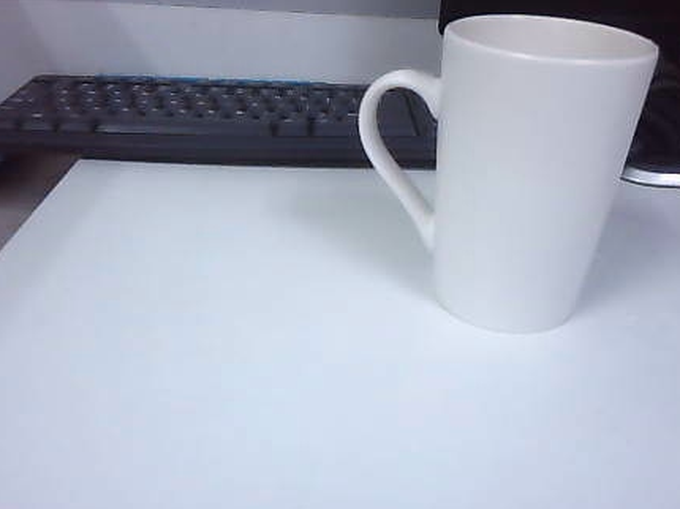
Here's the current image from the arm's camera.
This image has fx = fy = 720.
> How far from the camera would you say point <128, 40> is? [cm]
57.3 cm
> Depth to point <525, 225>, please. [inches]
11.6 in
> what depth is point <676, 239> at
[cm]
40.8 cm
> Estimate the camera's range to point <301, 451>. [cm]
25.2 cm
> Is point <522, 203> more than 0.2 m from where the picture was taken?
yep
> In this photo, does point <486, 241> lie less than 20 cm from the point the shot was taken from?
nope
